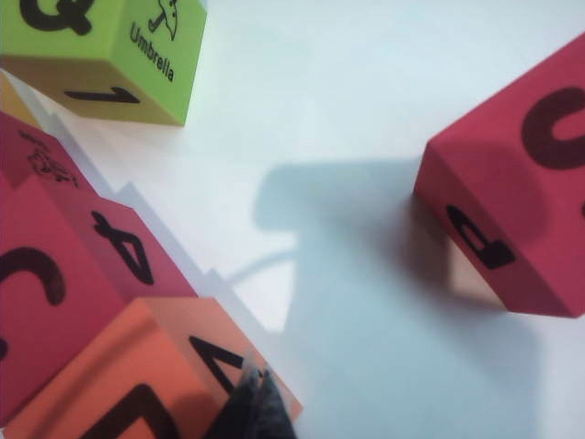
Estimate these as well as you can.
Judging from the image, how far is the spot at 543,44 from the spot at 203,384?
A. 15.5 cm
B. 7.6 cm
A

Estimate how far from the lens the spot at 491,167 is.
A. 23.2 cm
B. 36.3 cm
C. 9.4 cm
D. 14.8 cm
C

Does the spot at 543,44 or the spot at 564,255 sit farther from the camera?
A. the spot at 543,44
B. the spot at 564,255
A

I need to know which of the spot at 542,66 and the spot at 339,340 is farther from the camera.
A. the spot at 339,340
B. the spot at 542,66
A

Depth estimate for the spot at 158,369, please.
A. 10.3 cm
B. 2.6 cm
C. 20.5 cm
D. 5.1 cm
A

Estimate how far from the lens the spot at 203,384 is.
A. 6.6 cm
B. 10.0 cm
B

